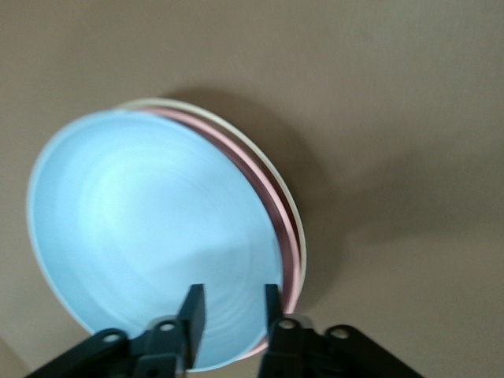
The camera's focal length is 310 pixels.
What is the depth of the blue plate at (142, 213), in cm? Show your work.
True size ≈ 19.0 cm
Edges: (28, 188), (281, 281)
Size in pixels = √((281 − 28)² + (281 − 188)²) = 270 px
Depth = focal length × true size / size in pixels = 310 × 19.0 / 270 = 21.8 cm
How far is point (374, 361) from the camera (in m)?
0.09
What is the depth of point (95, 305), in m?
0.25
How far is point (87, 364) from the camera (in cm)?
9.5
